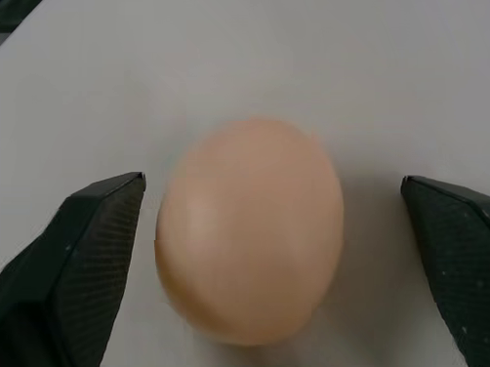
> How much is the width of the egg? Measure in m.
0.042 metres
> What's the range from the camera to the egg? Measure in m.
0.076 metres
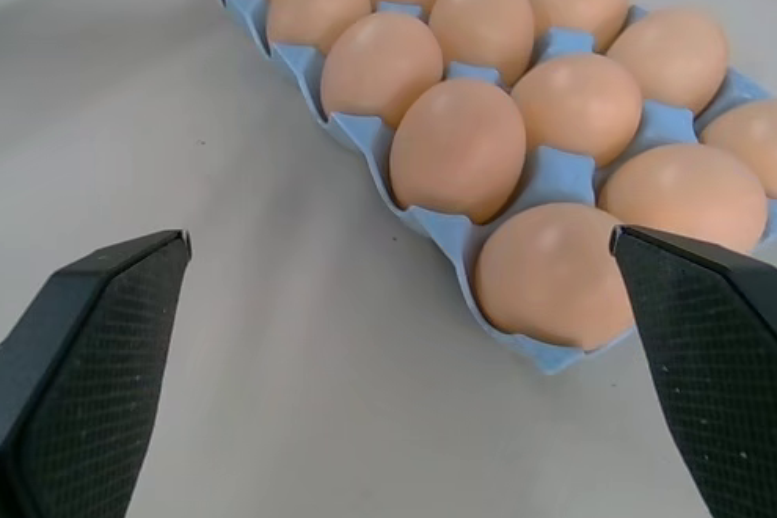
> What's the range from the camera to the egg? Measure in m.
0.177 metres
